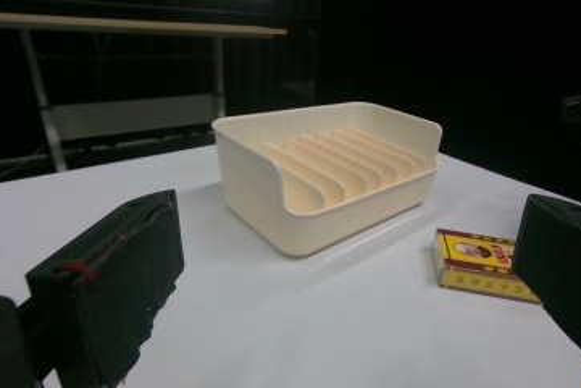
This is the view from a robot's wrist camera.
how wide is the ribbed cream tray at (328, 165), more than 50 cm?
no
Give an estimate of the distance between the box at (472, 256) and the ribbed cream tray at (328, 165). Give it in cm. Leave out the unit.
15.7
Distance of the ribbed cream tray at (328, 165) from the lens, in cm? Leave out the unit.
35.6
